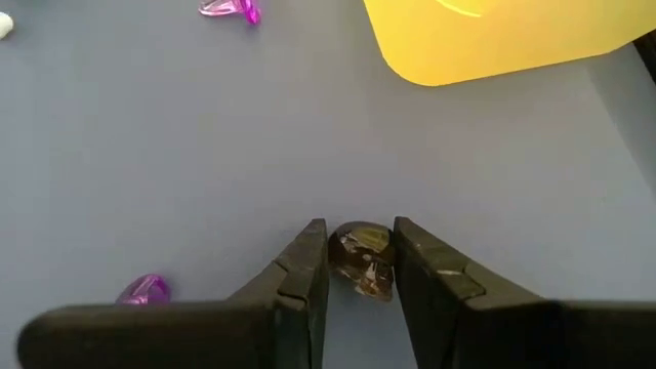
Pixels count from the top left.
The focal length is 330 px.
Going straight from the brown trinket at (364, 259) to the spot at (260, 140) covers 0.056 m.
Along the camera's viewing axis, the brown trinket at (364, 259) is 0.101 m out.
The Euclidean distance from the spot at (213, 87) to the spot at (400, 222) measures 0.083 m.
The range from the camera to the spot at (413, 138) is 0.126 m.
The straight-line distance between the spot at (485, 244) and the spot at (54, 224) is 0.145 m.
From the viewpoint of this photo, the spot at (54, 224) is 0.106 m away.
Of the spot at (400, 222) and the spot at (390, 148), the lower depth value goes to the spot at (400, 222).
